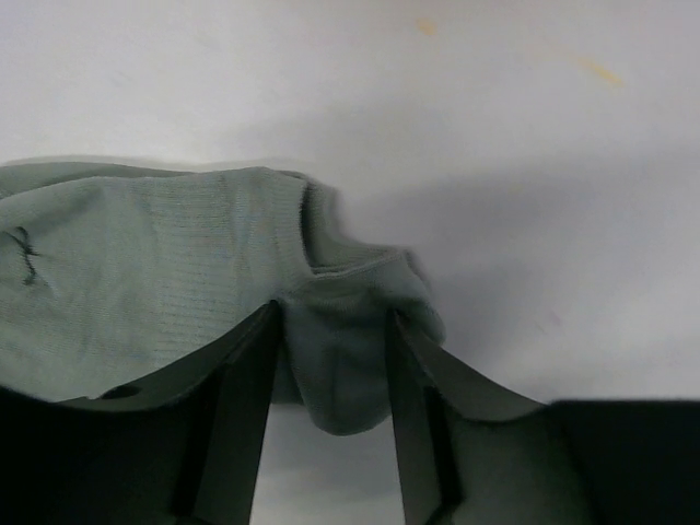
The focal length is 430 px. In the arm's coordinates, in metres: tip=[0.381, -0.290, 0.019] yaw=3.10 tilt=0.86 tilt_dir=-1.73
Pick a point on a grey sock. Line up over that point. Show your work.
Grey sock: pixel (153, 284)
Where the gripper would land: (331, 316)
Offset right in the image ≈ -0.060 m
Offset up in the image ≈ 0.010 m
Image right, in the arm's axes = (cos(yaw), sin(yaw)) = (cos(3.10), sin(3.10)) = (-0.999, 0.042)
Image up, in the arm's axes = (-sin(yaw), cos(yaw)) = (-0.042, -0.999)
Move = offset right · image right + offset up · image up = -0.060 · (-0.999, 0.042) + 0.010 · (-0.042, -0.999) = (0.060, -0.013) m
Goal = tip + move = (0.381, -0.290) + (0.060, -0.013) = (0.441, -0.303) m
Length of the move = √(0.060² + (-0.013)²) = 0.061 m
Lined up to begin with (within 0.02 m)? 0.061 ≥ 0.02, so no
